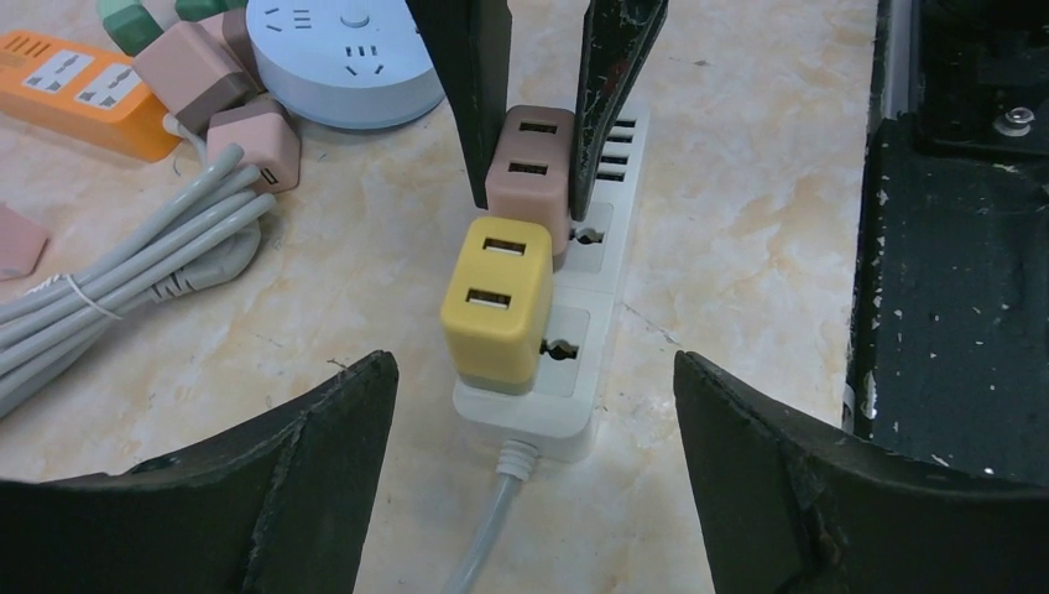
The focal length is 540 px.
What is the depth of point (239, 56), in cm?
30.6
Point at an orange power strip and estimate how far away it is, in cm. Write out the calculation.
Position in the image: (74, 89)
Opposite edges: (75, 137), (102, 49)
Size in pixels = √((102 − 75)² + (137 − 49)²) = 92 px
Physical size ≈ 5.6 cm
Distance from the camera = focal length × physical size / size in pixels = 540 × 5.6 / 92 = 32.9 cm
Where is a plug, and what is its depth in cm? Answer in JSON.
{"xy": [500, 287], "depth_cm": 15.0}
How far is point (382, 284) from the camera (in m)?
0.249
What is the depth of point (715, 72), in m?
0.287
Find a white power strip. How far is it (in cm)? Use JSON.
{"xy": [544, 417], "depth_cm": 17.6}
